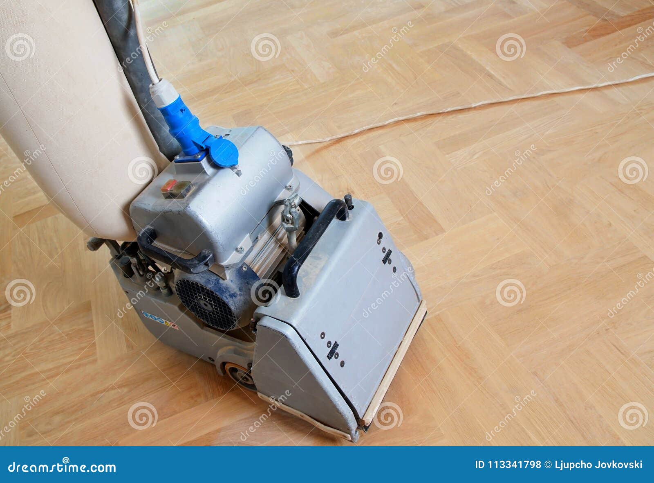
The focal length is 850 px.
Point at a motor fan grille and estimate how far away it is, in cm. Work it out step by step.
Position in the image: (206, 304)
Edges: (176, 282), (235, 328)
Size in pixels = sqrt((235 - 176)^2 + (328 - 282)^2) = 75 px
Real size ≈ 12.5 cm
Depth = focal length * real size / size in pixels = 850 * 12.5 / 75 = 141.7 cm
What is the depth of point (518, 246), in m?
1.77
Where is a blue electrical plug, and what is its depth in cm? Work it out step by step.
Position in the image: (191, 128)
Edges: (150, 86), (234, 165)
Size in pixels = sqrt((234 - 150)^2 + (165 - 86)^2) = 115 px
Real size ≈ 18.1 cm
Depth = focal length * real size / size in pixels = 850 * 18.1 / 115 = 133.8 cm
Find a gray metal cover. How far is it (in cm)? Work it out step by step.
Position in the image: (352, 303)
Edges: (356, 199), (358, 416)
Size in pixels = sqrt((358 - 356)^2 + (416 - 199)^2) = 217 px
Real size ≈ 36.2 cm
Depth = focal length * real size / size in pixels = 850 * 36.2 / 217 = 141.8 cm
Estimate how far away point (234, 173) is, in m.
1.35
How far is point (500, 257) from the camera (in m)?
1.76
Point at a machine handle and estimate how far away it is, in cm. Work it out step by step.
Position in the image: (309, 244)
Edges: (284, 290), (339, 199)
Size in pixels = sqrt((339 - 284)^2 + (290 - 199)^2) = 106 px
Real size ≈ 17.1 cm
Depth = focal length * real size / size in pixels = 850 * 17.1 / 106 = 137.1 cm
